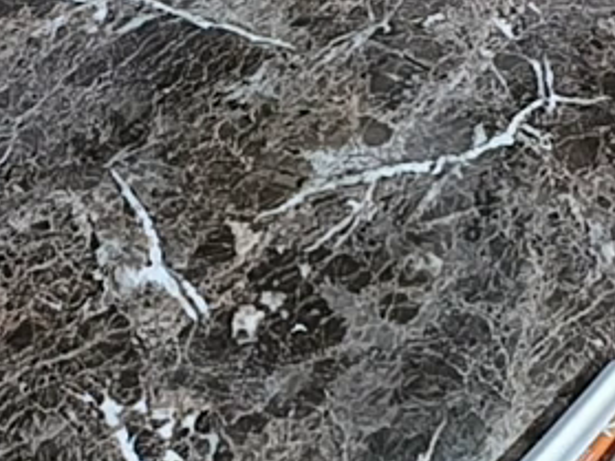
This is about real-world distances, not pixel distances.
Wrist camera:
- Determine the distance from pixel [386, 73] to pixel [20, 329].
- about 210 mm
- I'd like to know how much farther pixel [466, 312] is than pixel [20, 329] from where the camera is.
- about 69 mm
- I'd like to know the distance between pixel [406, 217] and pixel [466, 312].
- about 52 mm
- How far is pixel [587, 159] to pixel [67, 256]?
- about 277 mm
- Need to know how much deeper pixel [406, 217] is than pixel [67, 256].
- about 57 mm
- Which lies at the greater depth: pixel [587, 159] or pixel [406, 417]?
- pixel [587, 159]
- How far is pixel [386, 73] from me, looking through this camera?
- about 368 mm
